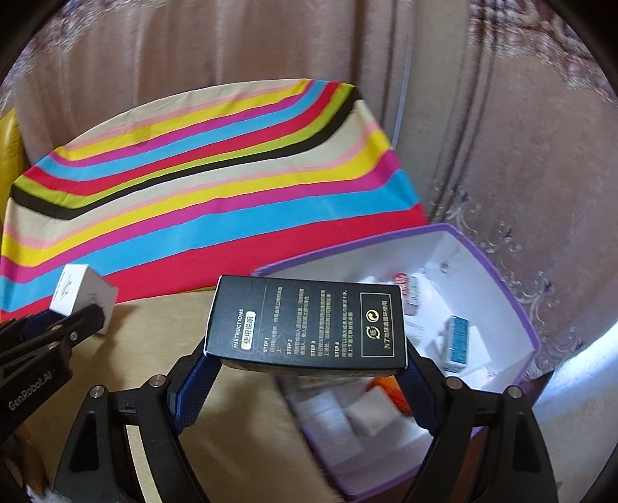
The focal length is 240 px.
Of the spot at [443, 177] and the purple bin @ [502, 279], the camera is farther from the spot at [443, 177].
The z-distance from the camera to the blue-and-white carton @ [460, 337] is 25 centimeters.
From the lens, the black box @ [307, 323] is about 9 centimeters away.
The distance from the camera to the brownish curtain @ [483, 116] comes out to 55 centimeters.
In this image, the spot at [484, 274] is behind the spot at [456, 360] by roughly 4 centimeters.
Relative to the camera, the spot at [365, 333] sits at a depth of 9 centimeters.
